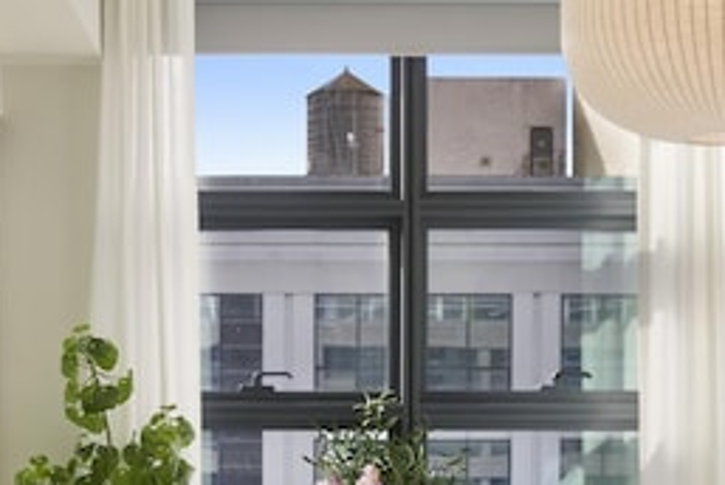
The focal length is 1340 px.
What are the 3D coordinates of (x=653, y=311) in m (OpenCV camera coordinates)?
(0.94, 0.23, 4.45)

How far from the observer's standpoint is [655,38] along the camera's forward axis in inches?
87.7

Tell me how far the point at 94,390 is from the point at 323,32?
4.88 ft

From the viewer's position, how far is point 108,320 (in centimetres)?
432

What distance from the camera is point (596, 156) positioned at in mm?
4757

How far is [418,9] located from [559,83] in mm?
568

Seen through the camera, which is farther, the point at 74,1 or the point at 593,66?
the point at 74,1

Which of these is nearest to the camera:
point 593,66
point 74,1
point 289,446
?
point 593,66

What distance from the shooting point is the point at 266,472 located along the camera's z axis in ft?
15.1

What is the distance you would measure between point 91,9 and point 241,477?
1.64 metres

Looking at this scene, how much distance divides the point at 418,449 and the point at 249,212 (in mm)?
1003

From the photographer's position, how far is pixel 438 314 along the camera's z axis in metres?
4.71

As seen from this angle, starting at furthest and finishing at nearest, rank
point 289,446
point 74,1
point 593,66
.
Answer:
point 289,446 → point 74,1 → point 593,66

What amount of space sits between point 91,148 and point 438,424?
1514 mm

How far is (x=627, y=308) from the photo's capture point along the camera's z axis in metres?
4.70

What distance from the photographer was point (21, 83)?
14.7 ft

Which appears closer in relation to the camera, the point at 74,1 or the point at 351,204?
the point at 74,1

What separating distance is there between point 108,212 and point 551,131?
1.57 m

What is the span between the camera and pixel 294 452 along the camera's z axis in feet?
15.2

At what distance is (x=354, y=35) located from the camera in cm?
465

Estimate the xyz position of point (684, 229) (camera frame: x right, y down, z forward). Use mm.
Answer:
(1029, -33, 4458)

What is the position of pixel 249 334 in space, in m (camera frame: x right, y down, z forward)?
(-0.40, 0.32, 4.67)
